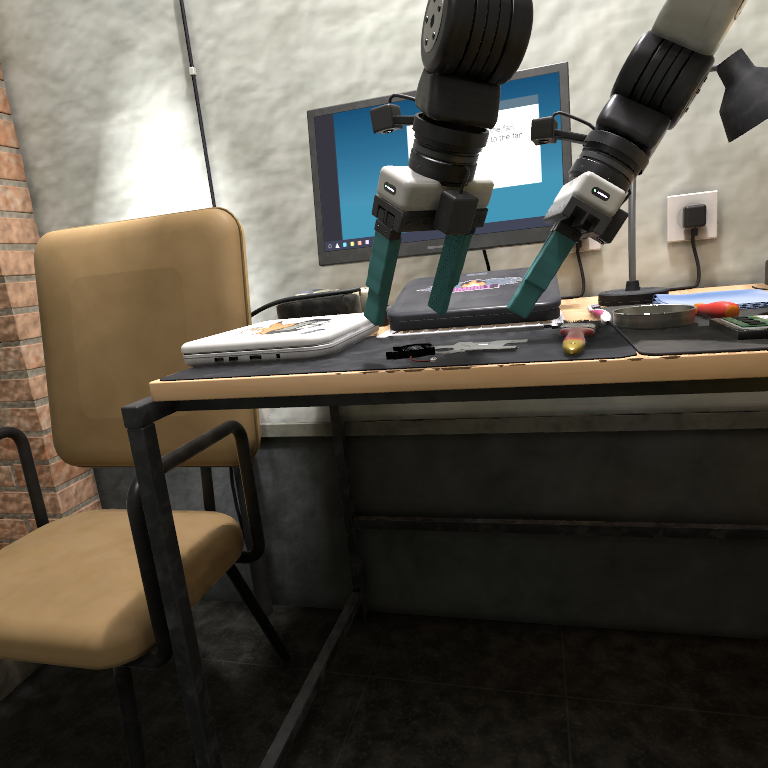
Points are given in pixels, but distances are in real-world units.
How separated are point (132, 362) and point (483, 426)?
721mm

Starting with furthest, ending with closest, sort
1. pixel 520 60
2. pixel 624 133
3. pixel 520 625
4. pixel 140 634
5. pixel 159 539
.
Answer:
pixel 520 625, pixel 140 634, pixel 159 539, pixel 624 133, pixel 520 60

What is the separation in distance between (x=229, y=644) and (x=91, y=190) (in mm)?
1142

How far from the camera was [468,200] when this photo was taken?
1.677ft

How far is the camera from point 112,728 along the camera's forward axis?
1.12m

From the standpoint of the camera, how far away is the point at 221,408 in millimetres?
674

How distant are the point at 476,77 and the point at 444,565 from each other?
43.44 inches

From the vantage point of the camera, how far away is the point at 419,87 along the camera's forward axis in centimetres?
49.8

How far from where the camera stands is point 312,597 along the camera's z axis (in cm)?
144.8

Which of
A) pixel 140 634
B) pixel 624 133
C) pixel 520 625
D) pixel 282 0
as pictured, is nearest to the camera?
pixel 624 133

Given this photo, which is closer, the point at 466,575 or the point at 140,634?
the point at 140,634

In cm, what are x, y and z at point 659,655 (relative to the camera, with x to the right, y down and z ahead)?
(57.5, 56.7, 116.3)

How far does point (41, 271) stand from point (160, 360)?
0.32 meters

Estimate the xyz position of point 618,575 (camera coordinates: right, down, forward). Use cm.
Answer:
(51.6, 42.1, 122.5)

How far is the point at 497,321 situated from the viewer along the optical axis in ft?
2.55

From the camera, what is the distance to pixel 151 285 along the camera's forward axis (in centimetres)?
101.3

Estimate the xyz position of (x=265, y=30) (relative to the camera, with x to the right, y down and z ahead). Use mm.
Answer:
(-245, -730, 1150)

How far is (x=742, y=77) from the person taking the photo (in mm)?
846

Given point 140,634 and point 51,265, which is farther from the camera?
point 51,265

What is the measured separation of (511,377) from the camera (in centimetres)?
52.6

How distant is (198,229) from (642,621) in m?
1.23

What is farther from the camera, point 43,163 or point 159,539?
point 43,163

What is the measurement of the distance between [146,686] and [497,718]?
2.497 feet
